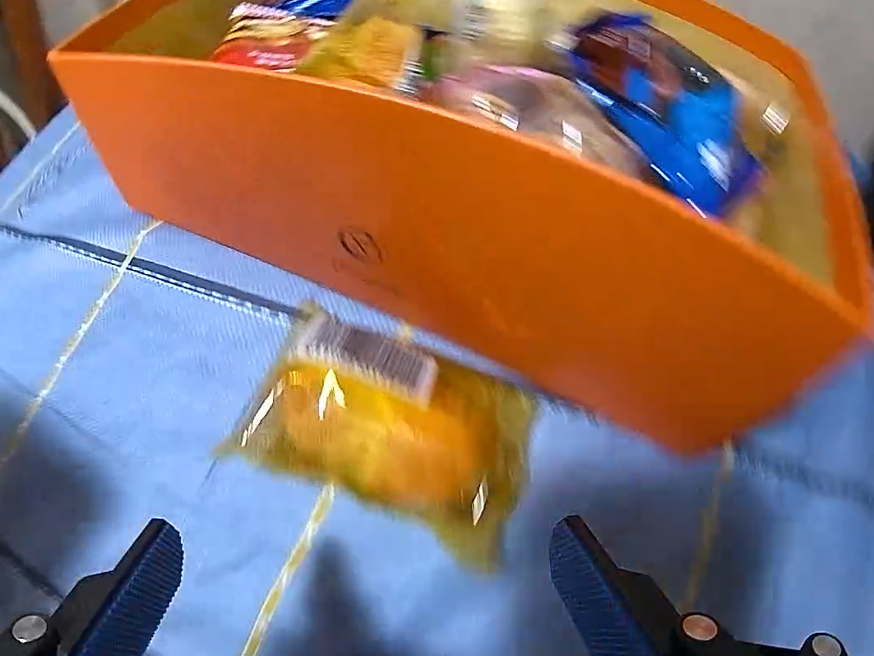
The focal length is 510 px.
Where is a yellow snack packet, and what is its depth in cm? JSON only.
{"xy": [398, 433], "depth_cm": 16.4}
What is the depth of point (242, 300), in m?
0.23
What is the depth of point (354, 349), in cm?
17.2
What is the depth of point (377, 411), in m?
0.17
